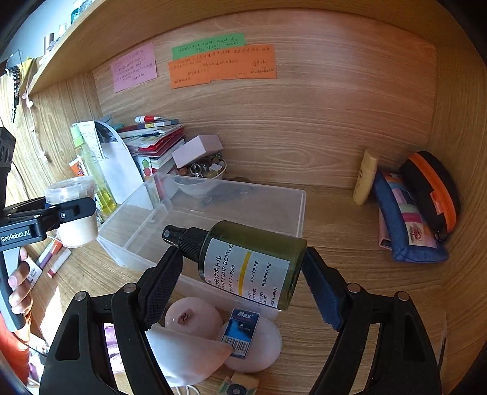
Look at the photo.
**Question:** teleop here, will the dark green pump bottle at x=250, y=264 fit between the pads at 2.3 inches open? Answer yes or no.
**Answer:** Yes.

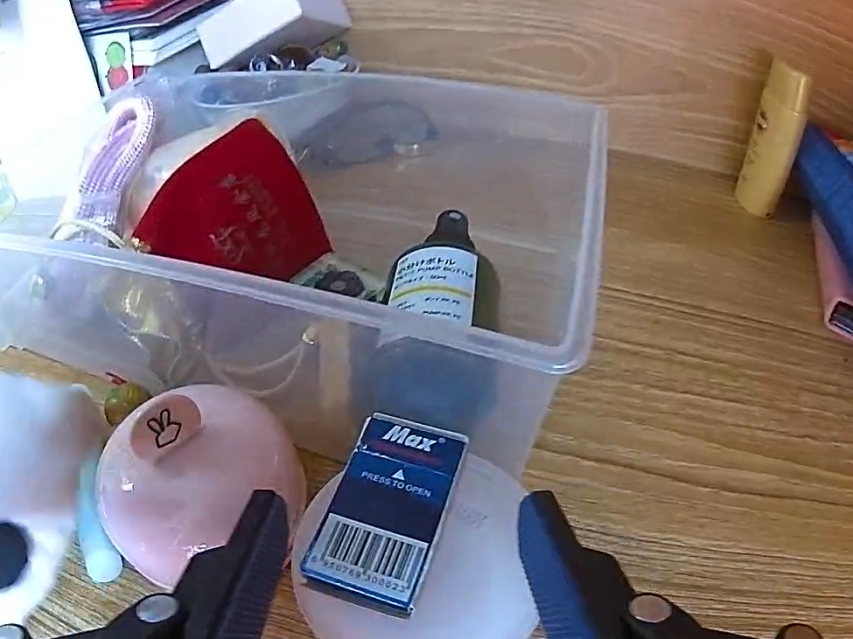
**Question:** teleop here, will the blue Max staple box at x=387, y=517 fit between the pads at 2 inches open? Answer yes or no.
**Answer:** Yes.

